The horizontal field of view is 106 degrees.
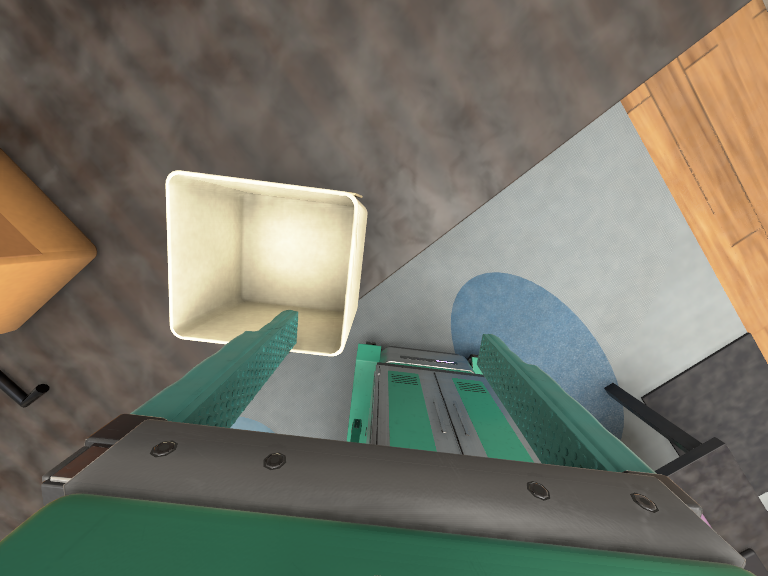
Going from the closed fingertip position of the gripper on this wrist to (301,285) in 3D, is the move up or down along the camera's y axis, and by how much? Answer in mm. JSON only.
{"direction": "up", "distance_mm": 38}

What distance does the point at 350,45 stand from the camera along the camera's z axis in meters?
0.272

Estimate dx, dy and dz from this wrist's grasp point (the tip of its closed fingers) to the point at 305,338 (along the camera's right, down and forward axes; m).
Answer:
(-0.068, 0.006, 0.034)

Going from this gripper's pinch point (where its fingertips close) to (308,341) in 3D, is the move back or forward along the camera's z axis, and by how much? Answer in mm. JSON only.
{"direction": "forward", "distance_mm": 29}

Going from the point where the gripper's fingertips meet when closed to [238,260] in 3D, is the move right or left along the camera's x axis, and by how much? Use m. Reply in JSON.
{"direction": "left", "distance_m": 0.154}

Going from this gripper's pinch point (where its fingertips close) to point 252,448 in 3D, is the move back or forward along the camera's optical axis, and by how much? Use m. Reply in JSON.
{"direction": "back", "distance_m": 0.139}

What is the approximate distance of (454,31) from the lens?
0.885 feet

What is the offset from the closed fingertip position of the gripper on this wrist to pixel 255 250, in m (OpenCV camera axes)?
(-0.140, -0.075, 0.104)

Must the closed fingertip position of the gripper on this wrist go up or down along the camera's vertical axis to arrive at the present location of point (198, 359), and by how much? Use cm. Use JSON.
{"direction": "down", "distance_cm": 4.8}

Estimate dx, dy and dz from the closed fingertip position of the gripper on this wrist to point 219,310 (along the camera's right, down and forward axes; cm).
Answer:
(-15.8, -1.4, 6.7)

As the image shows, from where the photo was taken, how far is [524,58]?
274 mm

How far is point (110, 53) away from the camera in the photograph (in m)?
0.274

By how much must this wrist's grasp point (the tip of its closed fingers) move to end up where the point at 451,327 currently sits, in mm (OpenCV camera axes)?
(280, 130, 1013)

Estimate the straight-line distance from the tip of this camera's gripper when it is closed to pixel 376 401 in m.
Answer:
0.631

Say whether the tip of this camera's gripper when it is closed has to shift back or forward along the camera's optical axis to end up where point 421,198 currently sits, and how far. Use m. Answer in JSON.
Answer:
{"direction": "forward", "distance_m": 0.095}

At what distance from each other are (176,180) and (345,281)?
168 millimetres

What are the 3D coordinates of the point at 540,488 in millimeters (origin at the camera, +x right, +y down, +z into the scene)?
(35, 45, 65)

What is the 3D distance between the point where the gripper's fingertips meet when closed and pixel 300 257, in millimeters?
156

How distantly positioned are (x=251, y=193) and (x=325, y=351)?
18.5 centimetres

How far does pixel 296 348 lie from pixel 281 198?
162mm
